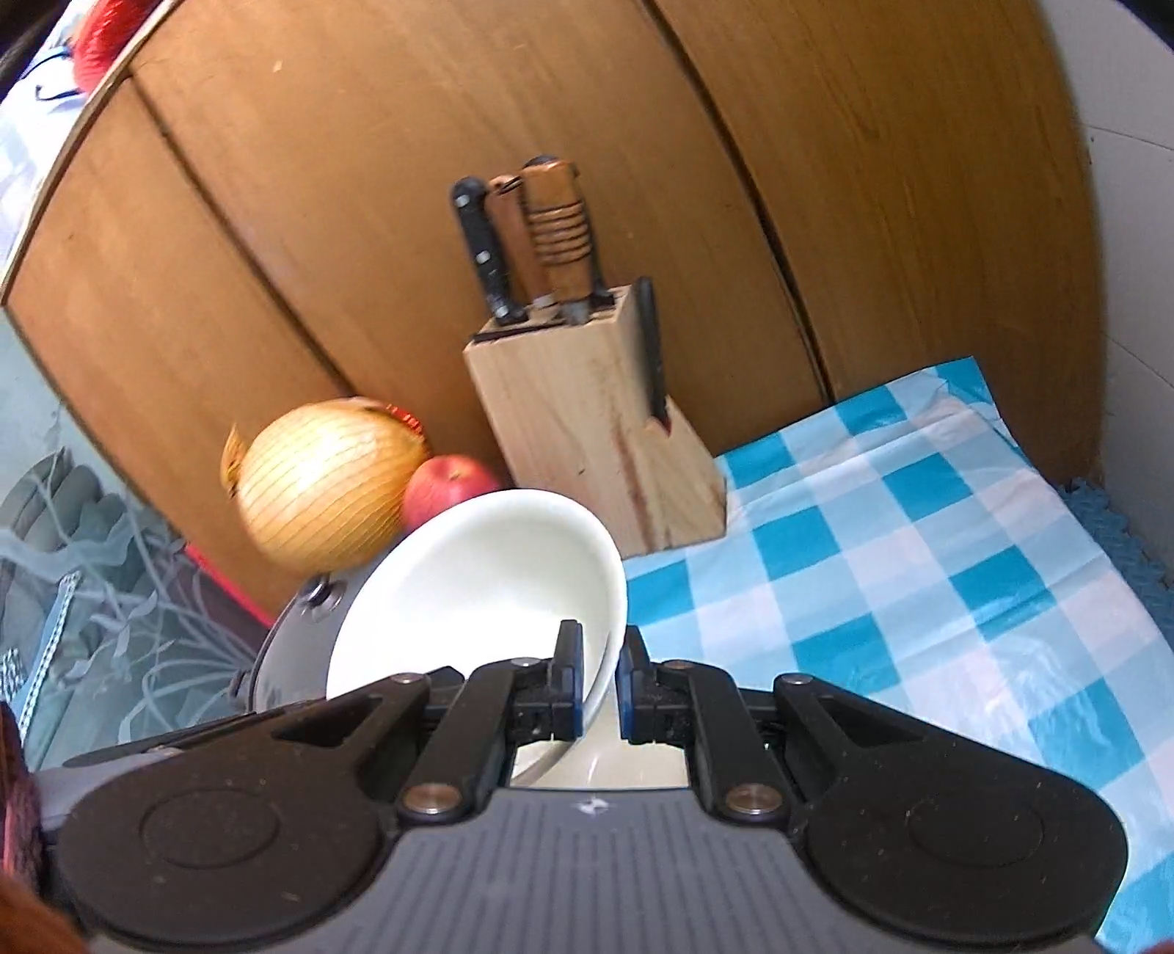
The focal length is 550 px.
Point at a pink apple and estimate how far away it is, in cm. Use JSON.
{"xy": [442, 481], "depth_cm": 38.9}
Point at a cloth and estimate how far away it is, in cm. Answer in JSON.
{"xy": [899, 558], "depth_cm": 32.2}
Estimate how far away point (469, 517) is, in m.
0.18
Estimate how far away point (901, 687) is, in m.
0.26
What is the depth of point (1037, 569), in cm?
25.4
